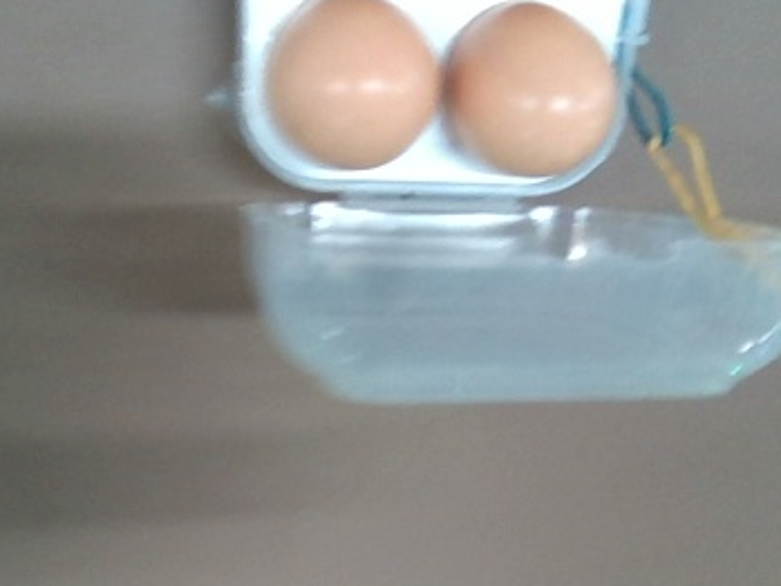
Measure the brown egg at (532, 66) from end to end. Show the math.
Actual size ≈ 4.2 cm
Opposite edges: (532, 3), (532, 175)
Apparent size = 175 − 3 = 172 px
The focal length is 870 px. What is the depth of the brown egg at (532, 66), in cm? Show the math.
Distance = focal length × actual size ÷ apparent size = 870 × 4.2 ÷ 172 = 21.2 cm
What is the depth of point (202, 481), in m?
0.298
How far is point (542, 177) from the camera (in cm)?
22.0
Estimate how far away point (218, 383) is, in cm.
28.4
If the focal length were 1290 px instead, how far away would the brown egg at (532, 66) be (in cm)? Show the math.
Distance = focal length × actual size ÷ apparent size = 1290 × 4.2 ÷ 172 = 31.5 cm
